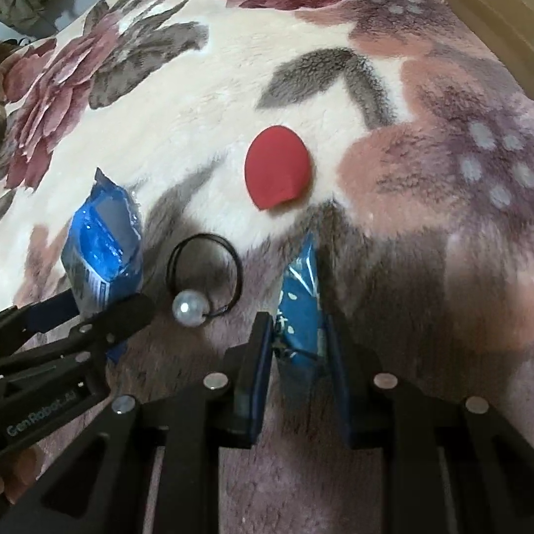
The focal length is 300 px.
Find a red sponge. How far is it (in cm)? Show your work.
Position in the image: (277, 167)
Opposite edges: (244, 177), (308, 153)
Size in pixels = sqrt((308 - 244)**2 + (177 - 153)**2) = 68 px
Actual size ~ 3.9 cm
Distance from the camera = focal length * actual size / size in pixels = 300 * 3.9 / 68 = 17.2 cm
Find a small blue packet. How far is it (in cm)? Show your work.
Position in the image: (299, 338)
Opposite edges: (276, 317), (322, 317)
Size in pixels = 322 - 276 = 46 px
Actual size ~ 1.8 cm
Distance from the camera = focal length * actual size / size in pixels = 300 * 1.8 / 46 = 11.7 cm
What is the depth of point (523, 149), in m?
0.133
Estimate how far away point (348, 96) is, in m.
0.182
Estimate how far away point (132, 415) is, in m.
0.062
